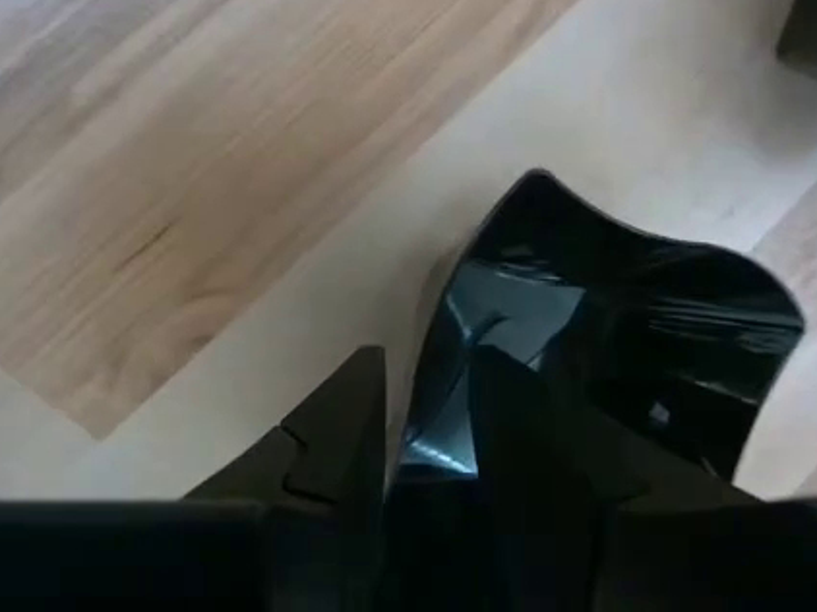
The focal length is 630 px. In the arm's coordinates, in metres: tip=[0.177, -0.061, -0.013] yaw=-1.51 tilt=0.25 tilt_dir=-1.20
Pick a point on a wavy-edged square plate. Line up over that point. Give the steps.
Wavy-edged square plate: at (624, 334)
Where the gripper would land: (392, 327)
Offset right in the image ~ 0.057 m
Offset up in the image ~ -0.007 m
Image right, in the arm's axes = (cos(yaw), sin(yaw)) = (cos(-1.51), sin(-1.51)) = (0.061, -0.998)
Image up, in the arm's axes = (-sin(yaw), cos(yaw)) = (0.998, 0.061)
Move = offset right * image right + offset up * image up = 0.057 * (0.061, -0.998) + (-0.007) * (0.998, 0.061) = (-0.004, -0.057) m
New position = tip + move = (0.177, -0.061) + (-0.004, -0.057) = (0.173, -0.118) m
Distance to move = sqrt((-0.004)**2 + (-0.057)**2) = 0.057 m
Lined up before moving (within 0.02 m)? 0.057 >= 0.02, so no
